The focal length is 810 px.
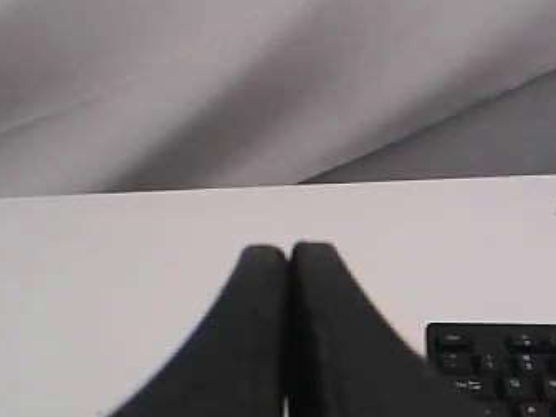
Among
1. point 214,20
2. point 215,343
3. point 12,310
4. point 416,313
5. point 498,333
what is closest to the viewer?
point 215,343

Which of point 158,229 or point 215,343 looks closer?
point 215,343

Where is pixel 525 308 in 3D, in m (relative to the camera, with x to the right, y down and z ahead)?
(0.125, 0.050, 0.421)

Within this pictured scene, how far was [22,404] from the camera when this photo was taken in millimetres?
433

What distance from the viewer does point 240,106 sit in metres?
0.72

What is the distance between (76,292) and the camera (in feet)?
1.69

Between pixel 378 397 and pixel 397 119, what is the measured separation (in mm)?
663

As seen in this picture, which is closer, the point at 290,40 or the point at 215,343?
the point at 215,343

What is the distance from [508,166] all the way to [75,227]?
38.7 centimetres

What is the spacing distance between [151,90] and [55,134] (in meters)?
0.10

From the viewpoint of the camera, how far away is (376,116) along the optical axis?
0.72m

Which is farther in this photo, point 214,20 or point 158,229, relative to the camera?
point 214,20

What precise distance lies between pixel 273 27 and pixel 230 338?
61.4 centimetres

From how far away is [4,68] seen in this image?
721 millimetres

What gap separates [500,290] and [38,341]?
0.26 metres

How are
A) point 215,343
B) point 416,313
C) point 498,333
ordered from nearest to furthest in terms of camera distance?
1. point 215,343
2. point 498,333
3. point 416,313

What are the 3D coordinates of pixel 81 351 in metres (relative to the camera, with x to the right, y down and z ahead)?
(-0.108, 0.078, 0.463)

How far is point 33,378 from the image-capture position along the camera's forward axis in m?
0.45

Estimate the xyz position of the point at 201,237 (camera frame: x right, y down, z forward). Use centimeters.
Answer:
(-5.1, 1.9, 54.9)

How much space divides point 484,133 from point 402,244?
0.882 ft

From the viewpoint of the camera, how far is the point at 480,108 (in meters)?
0.71

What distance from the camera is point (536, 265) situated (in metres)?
0.45

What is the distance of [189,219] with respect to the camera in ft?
1.88
